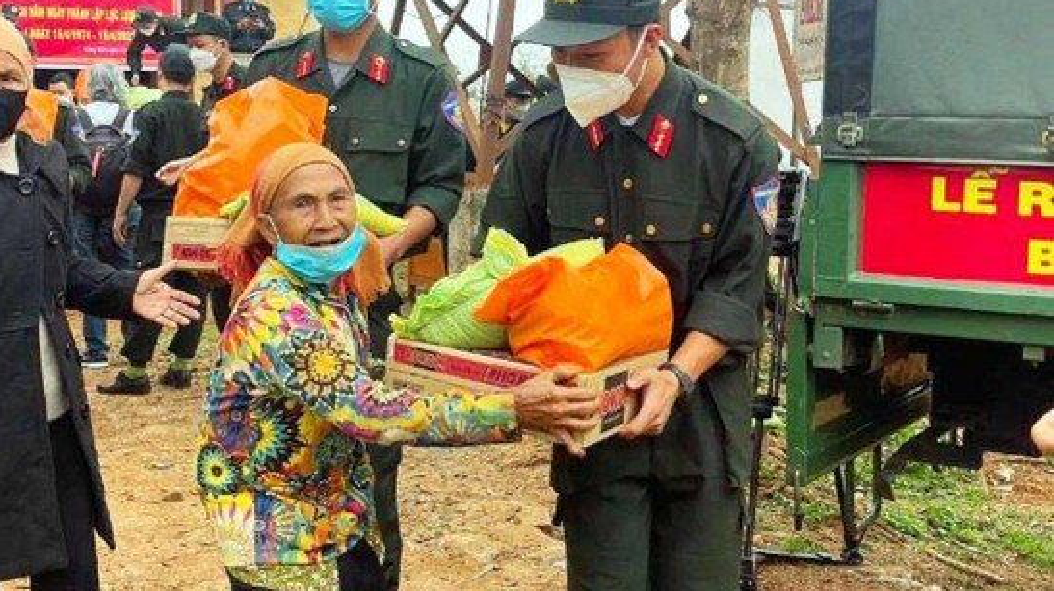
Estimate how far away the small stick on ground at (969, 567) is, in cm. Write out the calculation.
Endpoints: (921, 550), (1005, 583)
True size: about 35.8 cm
Apparent size = sqrt((1005 - 921)^2 + (583 - 550)^2) = 90 px
Focal length: about 1340 px
Depth = focal length * true size / apparent size = 1340 * 35.8 / 90 = 533.0 cm
